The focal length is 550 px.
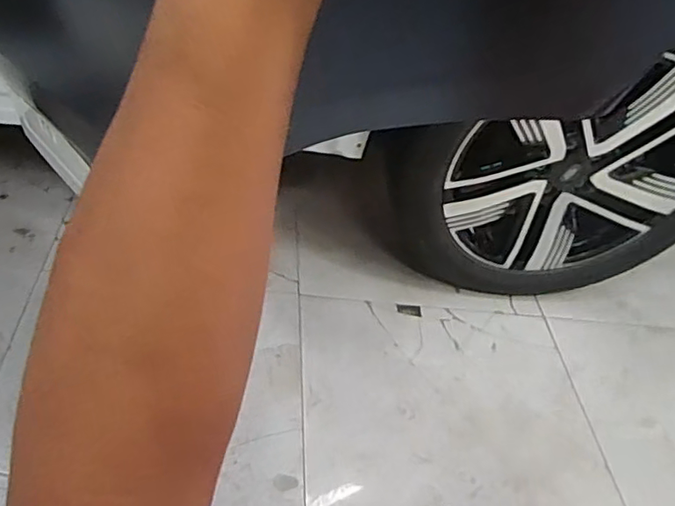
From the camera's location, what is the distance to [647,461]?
1204 millimetres

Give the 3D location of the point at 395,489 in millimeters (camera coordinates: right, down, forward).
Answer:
(104, 435, 1011)

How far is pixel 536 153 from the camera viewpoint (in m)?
1.216

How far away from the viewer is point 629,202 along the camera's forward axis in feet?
4.330

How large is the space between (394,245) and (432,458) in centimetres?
53.0

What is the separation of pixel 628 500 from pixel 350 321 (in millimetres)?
641

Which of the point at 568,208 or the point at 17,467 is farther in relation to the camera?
the point at 568,208

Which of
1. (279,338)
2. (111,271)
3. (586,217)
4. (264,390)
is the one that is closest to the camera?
(111,271)

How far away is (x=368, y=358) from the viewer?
1231mm

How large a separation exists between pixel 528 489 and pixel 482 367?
0.909 feet

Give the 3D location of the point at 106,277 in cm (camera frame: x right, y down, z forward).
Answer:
(-7.0, 0.7, 16.1)

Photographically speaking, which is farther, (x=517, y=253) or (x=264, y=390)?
(x=517, y=253)

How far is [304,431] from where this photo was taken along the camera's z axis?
41.85 inches

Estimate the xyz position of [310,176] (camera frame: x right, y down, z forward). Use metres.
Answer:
(-0.081, -0.210, 1.560)

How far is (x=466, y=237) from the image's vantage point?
133.0 centimetres

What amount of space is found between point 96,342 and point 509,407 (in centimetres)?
117.9

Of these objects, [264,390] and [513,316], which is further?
[513,316]

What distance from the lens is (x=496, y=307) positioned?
1432 millimetres

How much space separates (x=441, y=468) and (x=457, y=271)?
508 mm

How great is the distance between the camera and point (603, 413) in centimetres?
124.9

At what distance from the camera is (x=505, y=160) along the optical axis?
3.991 ft

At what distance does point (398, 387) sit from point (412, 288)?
1.043 feet

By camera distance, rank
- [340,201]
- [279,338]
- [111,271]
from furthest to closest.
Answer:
[340,201] > [279,338] > [111,271]
